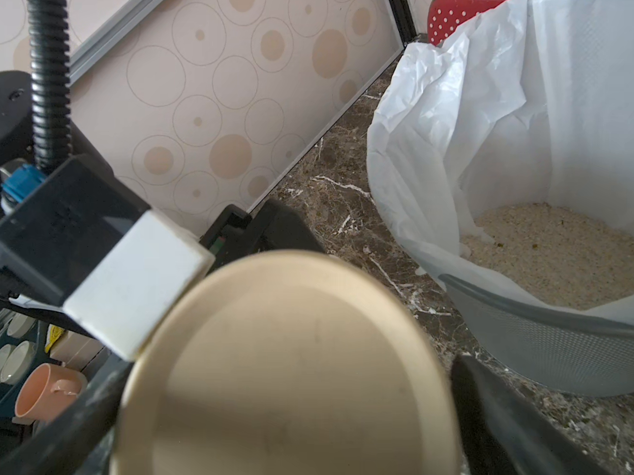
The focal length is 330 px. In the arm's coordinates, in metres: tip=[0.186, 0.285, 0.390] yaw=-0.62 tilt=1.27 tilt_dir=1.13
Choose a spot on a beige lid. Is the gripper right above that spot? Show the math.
Beige lid: pixel (287, 380)
Going straight down, the gripper lands at: (299, 376)
Error right in the picture: about 0.007 m, ignoring height (the point only appears left of the landing spot because of the viewpoint)
Error up in the picture: about -0.007 m
Picture right, in the arm's axes = (cos(yaw), sin(yaw)) = (cos(-0.62), sin(-0.62)) = (0.814, -0.581)
Picture up, in the arm's axes = (-sin(yaw), cos(yaw)) = (0.581, 0.814)
Move = error right * picture right + error up * picture up = 0.007 * (0.814, -0.581) + (-0.007) * (0.581, 0.814) = (0.002, -0.010) m
Goal = tip + move = (0.186, 0.285) + (0.002, -0.010) = (0.188, 0.275) m
Length of the move = sqrt(0.002^2 + (-0.010)^2) = 0.010 m
Lined up (within 0.02 m)? 0.010 < 0.02, so yes
